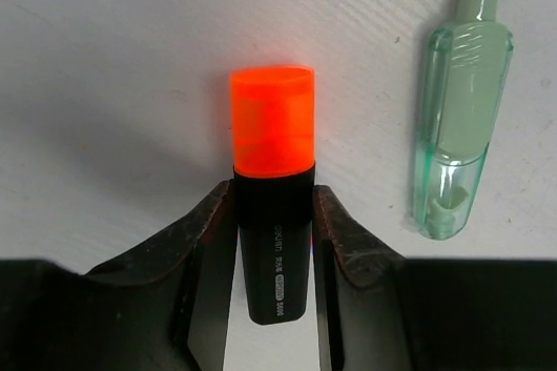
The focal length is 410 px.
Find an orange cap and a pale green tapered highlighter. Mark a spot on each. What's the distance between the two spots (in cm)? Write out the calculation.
Orange cap: at (272, 138), depth ≈ 12.8 cm
Pale green tapered highlighter: at (455, 131), depth ≈ 14.4 cm
Gap in the image plane ≈ 6.3 cm
Depth gap = 14.4 - 12.8 = 1.6 cm
Straight-line distance = √(gap in the image plane² + depth gap²) = √(6.3² + 1.6²) = 6.5 cm
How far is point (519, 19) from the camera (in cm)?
14.3
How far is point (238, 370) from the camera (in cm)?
19.6
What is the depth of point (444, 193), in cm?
15.8
